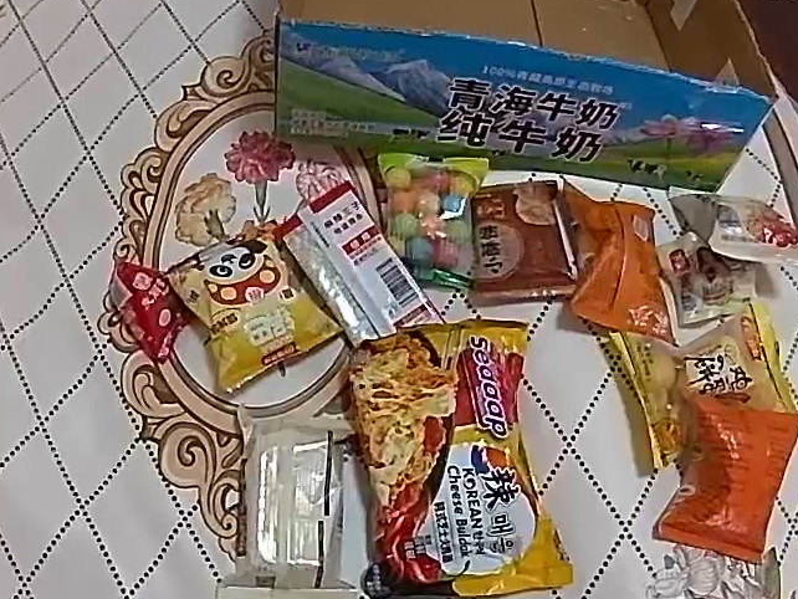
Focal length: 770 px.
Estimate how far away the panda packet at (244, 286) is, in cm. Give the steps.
True size ≈ 8.4 cm
Endpoints: (223, 243), (283, 362)
Size in pixels = sqrt((283 - 223)^2 + (362 - 243)^2) = 133 px
Depth = focal length * true size / size in pixels = 770 * 8.4 / 133 = 48.6 cm
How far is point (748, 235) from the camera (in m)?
0.461
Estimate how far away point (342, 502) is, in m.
0.460
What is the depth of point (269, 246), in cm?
47.6
